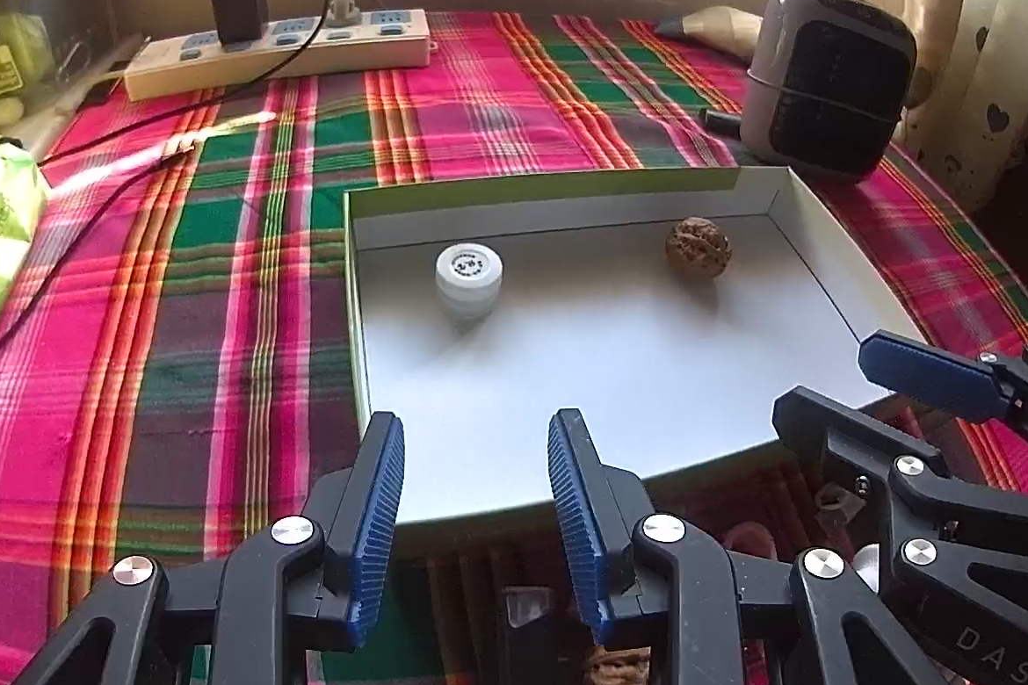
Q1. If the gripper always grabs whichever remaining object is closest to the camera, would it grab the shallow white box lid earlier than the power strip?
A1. yes

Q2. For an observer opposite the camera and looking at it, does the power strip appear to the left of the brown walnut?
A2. no

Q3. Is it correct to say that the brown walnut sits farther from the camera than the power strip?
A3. no

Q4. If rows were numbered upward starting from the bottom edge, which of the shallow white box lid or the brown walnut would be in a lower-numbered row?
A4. the shallow white box lid

